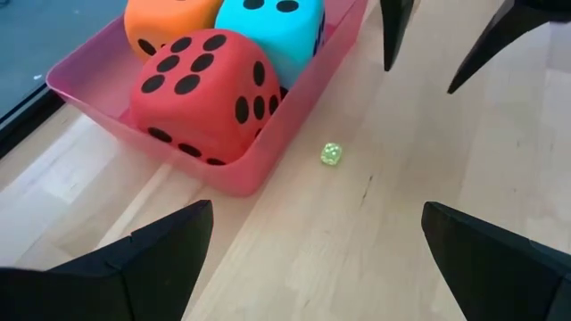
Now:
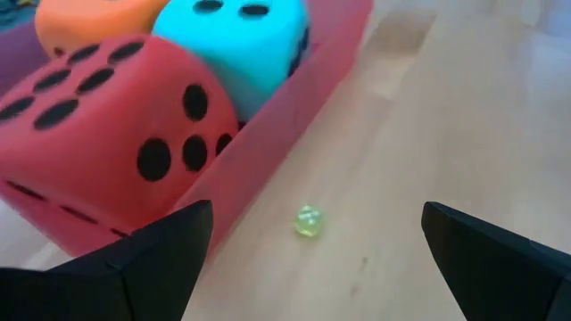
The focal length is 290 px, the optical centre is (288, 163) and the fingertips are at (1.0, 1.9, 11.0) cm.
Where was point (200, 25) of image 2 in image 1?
[251, 18]
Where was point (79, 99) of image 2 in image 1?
[199, 74]
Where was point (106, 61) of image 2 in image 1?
[202, 48]
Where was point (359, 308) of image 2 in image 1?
[367, 207]
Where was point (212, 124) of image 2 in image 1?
[267, 88]
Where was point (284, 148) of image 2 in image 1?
[310, 103]
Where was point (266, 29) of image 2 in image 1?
[298, 19]
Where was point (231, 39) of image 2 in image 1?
[275, 30]
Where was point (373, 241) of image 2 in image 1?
[376, 165]
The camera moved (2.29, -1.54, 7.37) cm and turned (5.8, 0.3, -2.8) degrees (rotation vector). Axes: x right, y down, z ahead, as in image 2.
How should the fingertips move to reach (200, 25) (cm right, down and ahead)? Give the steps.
Match in image 1: (251, 18)
Lens distortion: small
Corrected for the turn = (251, 18) rotated by (-5.8, -0.3, 2.8) degrees = (257, 51)
Disparity in x = 257 - 200 = 57 px
Pixels from centre = 257 - 288 = -31 px
Depth = (focal length × move right - pixels from centre × move ahead) / disparity = (290 × 2.29 - (-31) × 7.37) / 57 = (664.1 - (-228.47)) / 57 = 892.57 / 57 = 15.7 cm
Right of the camera = (x - centre x) × depth / focal length = (200 - 288) × 15.7 / 290 = -4.8 cm
Down from the camera = (y - centre y) × depth / focal length = (25 - 163) × 15.7 / 290 = -7.5 cm
Offset = (right, down, depth) - fingertips = (-4.8, -7.5, 15.7) - (1.0, 1.9, 11.0) = (-5.8, -9.4, 4.7) cm
Between the fingers? no
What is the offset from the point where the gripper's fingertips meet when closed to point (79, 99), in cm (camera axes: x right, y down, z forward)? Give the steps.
Match in image 1: (199, 74)
Lens distortion: small
Corrected for the turn = (199, 74) rotated by (-5.8, -0.3, 2.8) degrees = (203, 101)
Disparity in x = 203 - 79 = 124 px
Pixels from centre = 203 - 288 = -85 px
Depth = (focal length × move right - pixels from centre × move ahead) / disparity = (290 × 2.29 - (-85) × 7.37) / 124 = (664.1 - (-626.45)) / 124 = 1290.55 / 124 = 10.4 cm
Right of the camera = (x - centre x) × depth / focal length = (79 - 288) × 10.4 / 290 = -7.5 cm
Down from the camera = (y - centre y) × depth / focal length = (99 - 163) × 10.4 / 290 = -2.3 cm
Offset = (right, down, depth) - fingertips = (-7.5, -2.3, 10.4) - (1.0, 1.9, 11.0) = (-8.5, -4.2, -0.6) cm
Between the fingers? no
